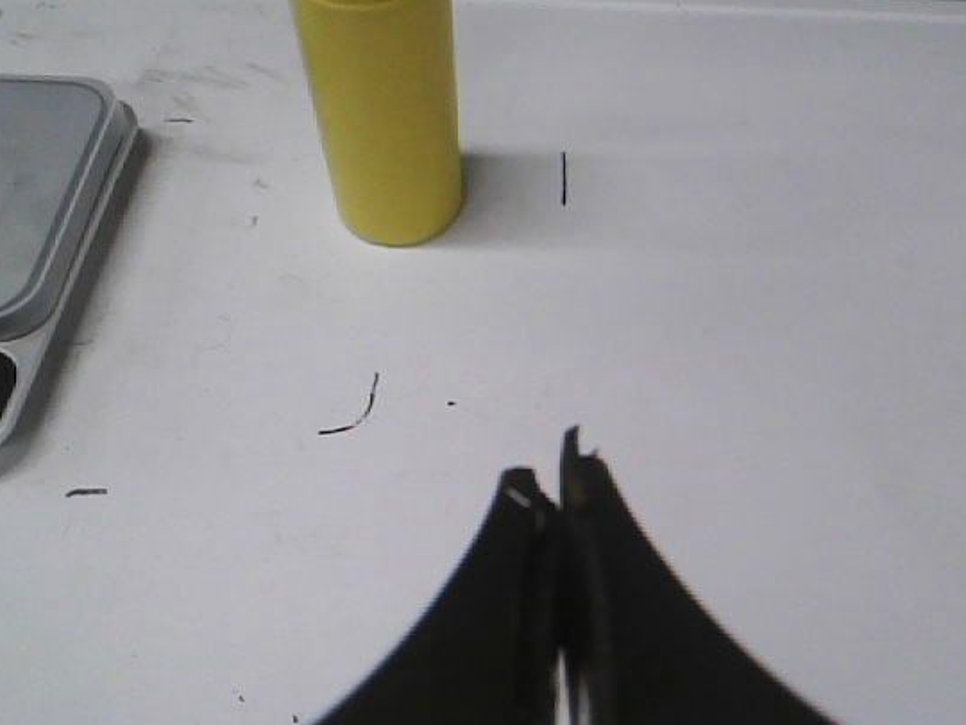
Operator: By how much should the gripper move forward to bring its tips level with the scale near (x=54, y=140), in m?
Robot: Estimated 0.311 metres.
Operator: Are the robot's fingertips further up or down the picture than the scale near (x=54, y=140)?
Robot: In the picture, the robot's fingertips appear further down.
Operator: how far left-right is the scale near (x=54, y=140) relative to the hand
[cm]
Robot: Just about 23.1 centimetres to the left.
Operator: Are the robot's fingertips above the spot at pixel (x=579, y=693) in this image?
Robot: Yes.
